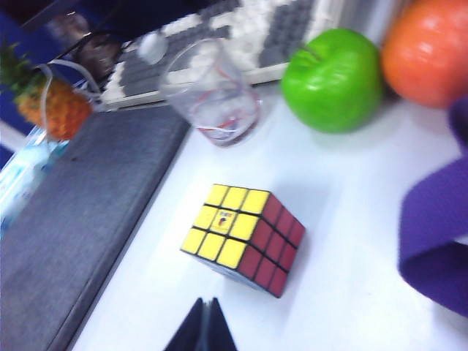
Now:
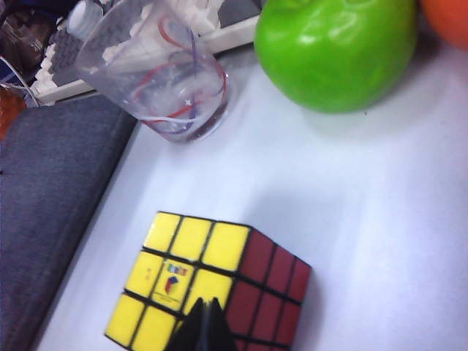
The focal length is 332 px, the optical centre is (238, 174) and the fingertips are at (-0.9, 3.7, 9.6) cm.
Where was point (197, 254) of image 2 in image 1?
[238, 206]
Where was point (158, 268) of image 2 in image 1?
[214, 214]
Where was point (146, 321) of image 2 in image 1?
[206, 240]
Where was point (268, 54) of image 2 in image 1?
[288, 92]
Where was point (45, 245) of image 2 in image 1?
[120, 211]
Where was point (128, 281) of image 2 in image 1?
[195, 222]
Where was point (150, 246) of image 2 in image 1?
[209, 203]
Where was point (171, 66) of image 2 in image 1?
[220, 90]
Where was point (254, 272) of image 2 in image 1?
[270, 217]
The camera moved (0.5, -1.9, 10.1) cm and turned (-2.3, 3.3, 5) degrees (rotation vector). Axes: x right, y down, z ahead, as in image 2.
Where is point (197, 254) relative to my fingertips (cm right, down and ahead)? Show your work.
In image 1: (238, 206)
Lens distortion: small
With the camera's turn undone = (238, 206) rotated by (2.3, -3.3, -5) degrees = (221, 193)
Disparity in y = 193 - 254 = -61 px
Pixels from centre = 193 - 174 = 19 px
Depth = (focal length × move down - pixels from centre × move ahead) / disparity = (332 × (-1.9) - 19 × 10.1) / (-61) = (-630.8 - 191.9) / (-61) = -822.7 / (-61) = 13.5 cm
Right of the camera = (x - centre x) × depth / focal length = (197 - 238) × 13.5 / 332 = -1.7 cm
Down from the camera = (y - centre y) × depth / focal length = (254 - 174) × 13.5 / 332 = 3.3 cm
From the fingertips = (right, down, depth) - fingertips = (-1.7, 3.3, 13.5) - (-0.9, 3.7, 9.6) = (-0.8, -0.4, 3.9) cm
Would the fingertips close on that exact spot? no
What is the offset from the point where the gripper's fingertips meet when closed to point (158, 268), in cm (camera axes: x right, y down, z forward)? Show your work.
In image 1: (214, 214)
Lens distortion: small
With the camera's turn undone = (214, 214) rotated by (2.3, -3.3, -5) degrees = (198, 204)
Disparity in y = 204 - 268 = -64 px
Pixels from centre = 204 - 174 = 30 px
Depth = (focal length × move down - pixels from centre × move ahead) / disparity = (332 × (-1.9) - 30 × 10.1) / (-64) = (-630.8 - 303) / (-64) = -933.8 / (-64) = 14.6 cm
Right of the camera = (x - centre x) × depth / focal length = (158 - 238) × 14.6 / 332 = -3.5 cm
Down from the camera = (y - centre y) × depth / focal length = (268 - 174) × 14.6 / 332 = 4.1 cm
From the fingertips = (right, down, depth) - fingertips = (-3.5, 4.1, 14.6) - (-0.9, 3.7, 9.6) = (-2.6, 0.4, 5.0) cm
Would the fingertips close on that exact spot? no
